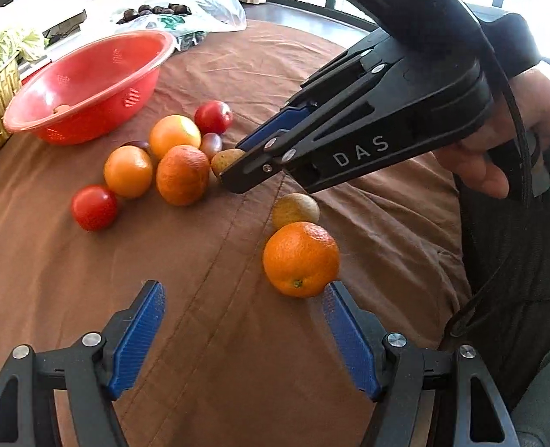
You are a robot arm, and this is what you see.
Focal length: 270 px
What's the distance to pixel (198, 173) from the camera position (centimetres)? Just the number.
15.3
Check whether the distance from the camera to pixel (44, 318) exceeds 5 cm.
Yes
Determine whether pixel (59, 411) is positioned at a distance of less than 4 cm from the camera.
No
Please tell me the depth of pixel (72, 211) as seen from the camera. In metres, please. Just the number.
0.134
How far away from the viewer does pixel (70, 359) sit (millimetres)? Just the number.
54
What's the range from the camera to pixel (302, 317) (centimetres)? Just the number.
13.7
